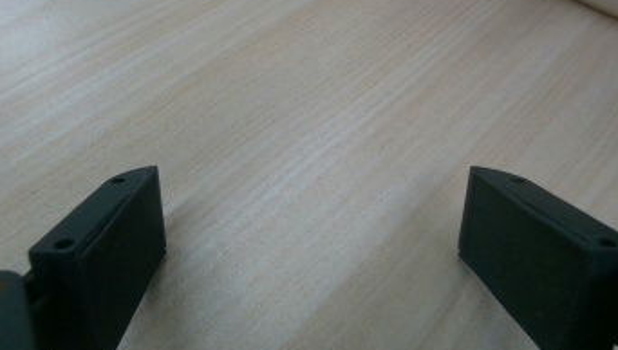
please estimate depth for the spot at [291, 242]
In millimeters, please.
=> ~110 mm
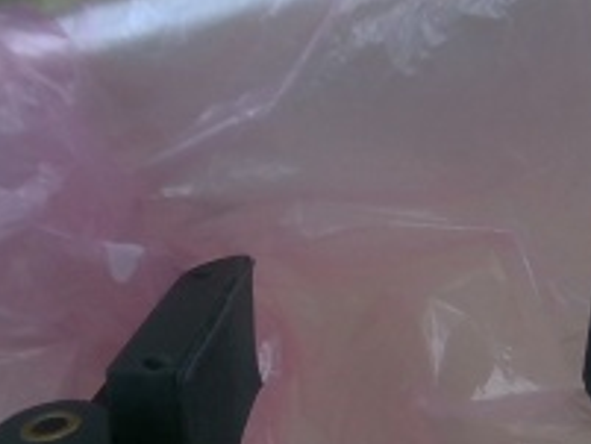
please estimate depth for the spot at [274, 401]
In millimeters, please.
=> ~218 mm
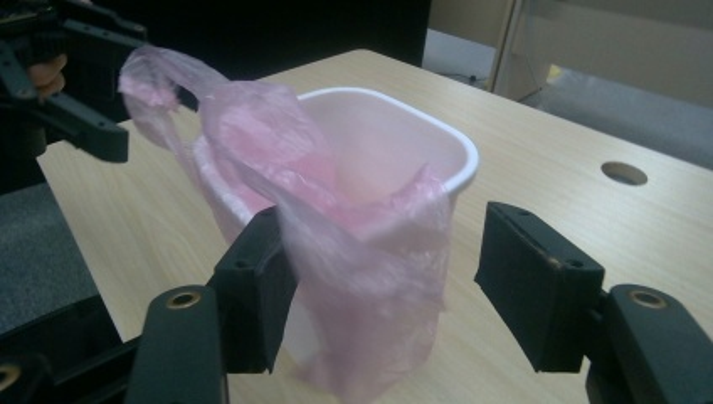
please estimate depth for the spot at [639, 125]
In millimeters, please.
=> ~1924 mm
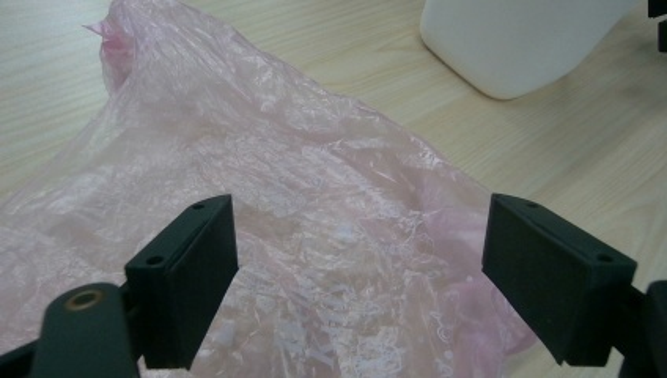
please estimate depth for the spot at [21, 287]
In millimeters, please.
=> ~144 mm
